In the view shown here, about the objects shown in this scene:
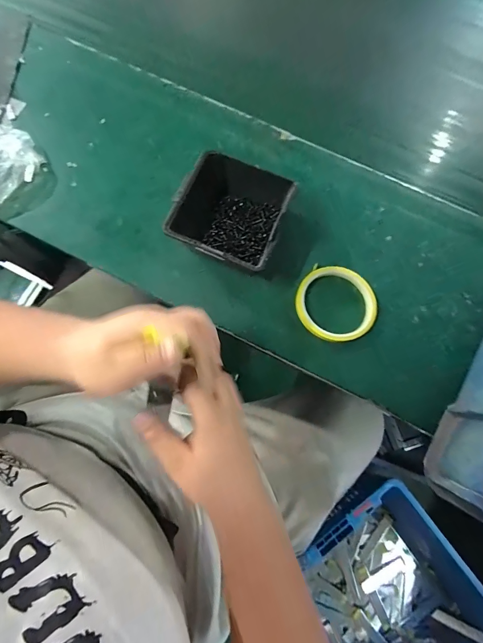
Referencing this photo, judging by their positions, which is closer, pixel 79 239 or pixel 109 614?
pixel 109 614

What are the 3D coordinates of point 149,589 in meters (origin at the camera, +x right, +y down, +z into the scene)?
(-0.065, 0.189, 0.230)

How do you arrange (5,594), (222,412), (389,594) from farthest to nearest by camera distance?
(389,594) > (222,412) > (5,594)

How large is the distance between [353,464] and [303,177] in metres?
0.45

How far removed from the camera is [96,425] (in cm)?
37.2

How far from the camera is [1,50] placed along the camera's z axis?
47.3 cm

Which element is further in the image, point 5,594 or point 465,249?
point 465,249

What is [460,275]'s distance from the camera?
0.41m

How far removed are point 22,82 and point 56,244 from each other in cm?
26.9

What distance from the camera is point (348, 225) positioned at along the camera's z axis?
42.4 centimetres

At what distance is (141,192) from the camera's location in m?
0.43

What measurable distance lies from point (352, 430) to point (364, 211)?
1.167ft

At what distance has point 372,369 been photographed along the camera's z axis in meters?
0.38

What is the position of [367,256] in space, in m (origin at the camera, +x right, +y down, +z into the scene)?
(0.162, -0.084, 0.417)

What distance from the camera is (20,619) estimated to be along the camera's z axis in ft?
0.57

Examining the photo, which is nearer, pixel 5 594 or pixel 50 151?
pixel 5 594

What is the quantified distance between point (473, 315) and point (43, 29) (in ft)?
2.45

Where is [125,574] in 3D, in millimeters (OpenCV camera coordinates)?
(-81, 176, 226)

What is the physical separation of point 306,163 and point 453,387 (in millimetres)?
334

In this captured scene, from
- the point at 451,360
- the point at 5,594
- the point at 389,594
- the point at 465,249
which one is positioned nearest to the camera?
the point at 5,594

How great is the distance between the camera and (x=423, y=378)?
370 mm

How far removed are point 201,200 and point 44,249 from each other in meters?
0.32

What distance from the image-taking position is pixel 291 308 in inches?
15.74
